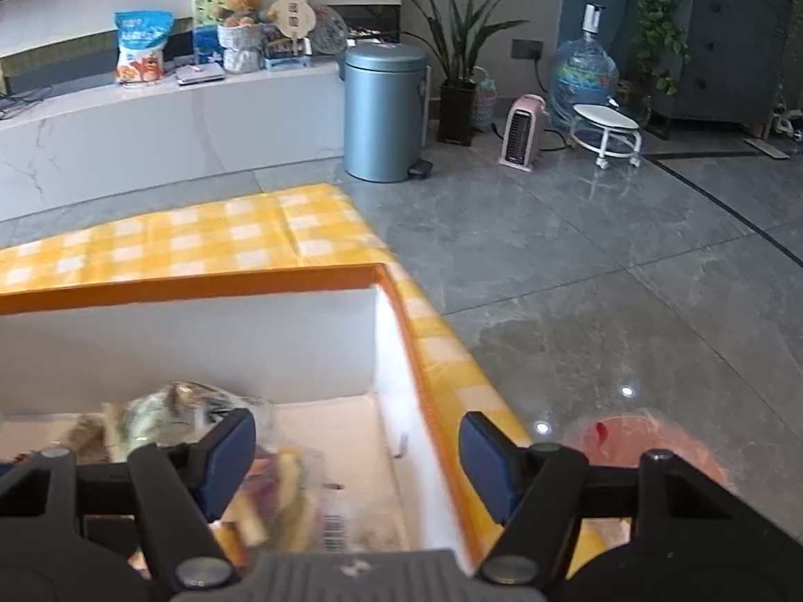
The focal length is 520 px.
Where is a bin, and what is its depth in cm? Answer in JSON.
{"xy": [385, 110], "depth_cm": 140.6}
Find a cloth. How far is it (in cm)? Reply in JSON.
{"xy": [228, 239], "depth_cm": 51.5}
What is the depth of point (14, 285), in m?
0.449
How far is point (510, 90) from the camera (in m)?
2.028
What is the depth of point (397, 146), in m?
1.485
